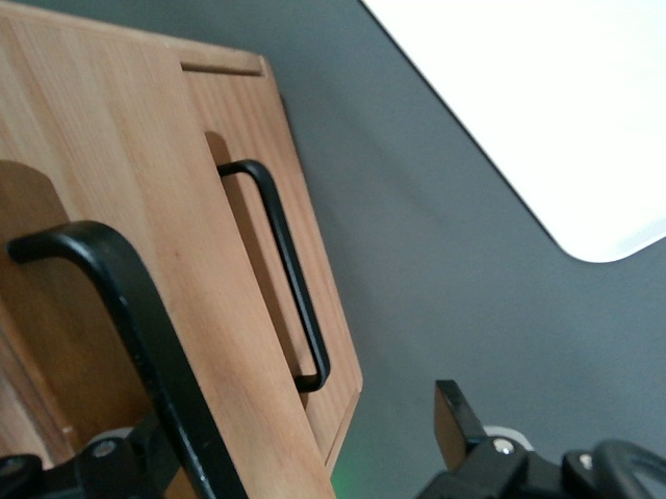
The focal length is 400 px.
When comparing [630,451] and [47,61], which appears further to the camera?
[47,61]

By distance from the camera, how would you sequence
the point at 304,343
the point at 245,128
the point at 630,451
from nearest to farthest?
the point at 630,451 → the point at 245,128 → the point at 304,343

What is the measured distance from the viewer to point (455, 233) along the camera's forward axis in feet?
1.15

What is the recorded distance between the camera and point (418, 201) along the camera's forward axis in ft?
1.15

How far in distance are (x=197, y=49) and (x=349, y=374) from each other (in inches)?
12.30

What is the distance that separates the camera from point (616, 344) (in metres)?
0.34

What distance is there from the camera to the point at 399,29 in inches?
12.03

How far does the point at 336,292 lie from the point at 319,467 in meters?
0.19

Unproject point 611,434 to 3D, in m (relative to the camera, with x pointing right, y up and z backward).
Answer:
(0.257, -0.173, -0.373)

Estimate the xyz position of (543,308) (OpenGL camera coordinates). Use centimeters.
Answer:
(18.1, -5.1, -35.1)

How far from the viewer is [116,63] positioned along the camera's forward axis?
0.531 ft

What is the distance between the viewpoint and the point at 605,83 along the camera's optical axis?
280 mm

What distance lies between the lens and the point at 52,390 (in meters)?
0.12

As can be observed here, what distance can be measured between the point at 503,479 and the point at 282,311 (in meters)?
0.22

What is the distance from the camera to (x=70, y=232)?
4.21 inches

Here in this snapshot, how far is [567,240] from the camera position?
1.058ft

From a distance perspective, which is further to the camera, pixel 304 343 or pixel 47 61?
pixel 304 343

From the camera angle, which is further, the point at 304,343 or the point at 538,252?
the point at 538,252

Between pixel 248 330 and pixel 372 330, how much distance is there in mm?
231

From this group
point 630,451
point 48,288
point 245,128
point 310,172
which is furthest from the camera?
point 310,172

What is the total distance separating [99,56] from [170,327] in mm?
115

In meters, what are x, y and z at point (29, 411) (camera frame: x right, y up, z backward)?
(-0.091, -0.048, -0.117)

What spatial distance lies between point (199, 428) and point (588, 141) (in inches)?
12.50
